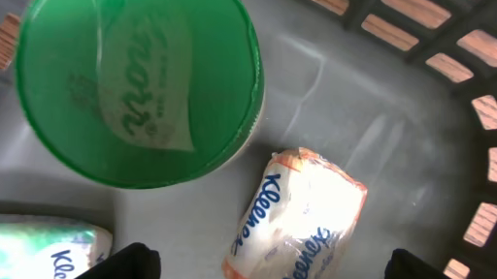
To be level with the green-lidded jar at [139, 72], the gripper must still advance 0.015 m.
